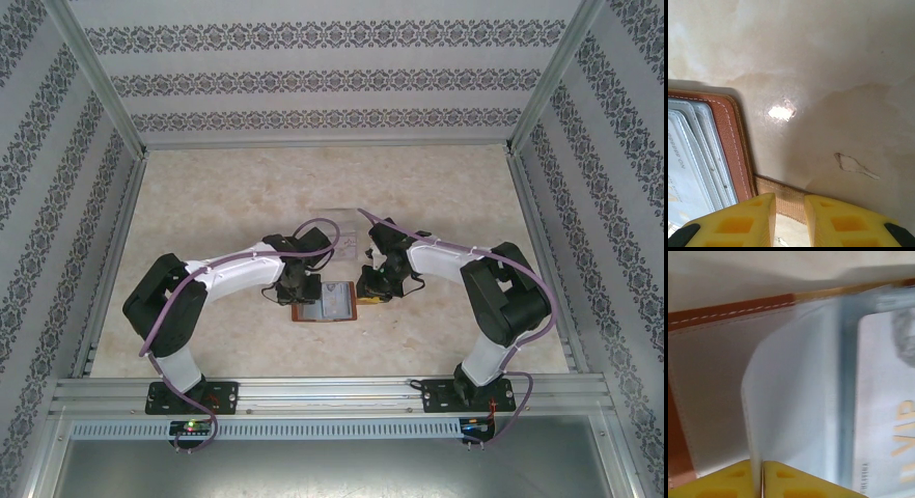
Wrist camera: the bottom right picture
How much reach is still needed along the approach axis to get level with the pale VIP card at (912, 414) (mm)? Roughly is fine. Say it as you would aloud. Twenty millimetres.
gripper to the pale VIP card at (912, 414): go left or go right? Right.
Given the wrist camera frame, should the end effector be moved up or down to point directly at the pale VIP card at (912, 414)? Up.
